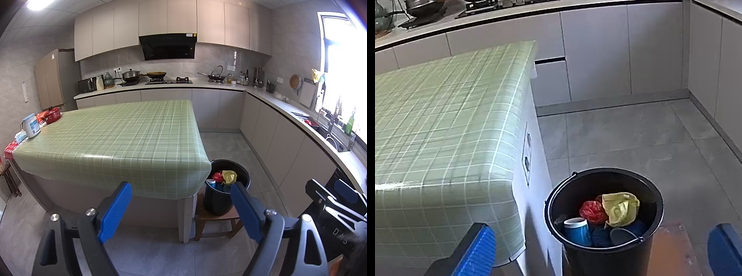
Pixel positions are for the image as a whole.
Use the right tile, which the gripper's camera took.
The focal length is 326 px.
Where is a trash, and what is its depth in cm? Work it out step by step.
Pixel: (613, 207)
Edges: (619, 192), (623, 227)
Size in pixels = √((623 − 619)² + (227 − 192)²) = 35 px
Physical size ≈ 8.0 cm
Depth = focal length × physical size / size in pixels = 326 × 8.0 / 35 = 74.5 cm
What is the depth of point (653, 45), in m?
2.047
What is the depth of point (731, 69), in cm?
155.6
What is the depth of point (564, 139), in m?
1.982
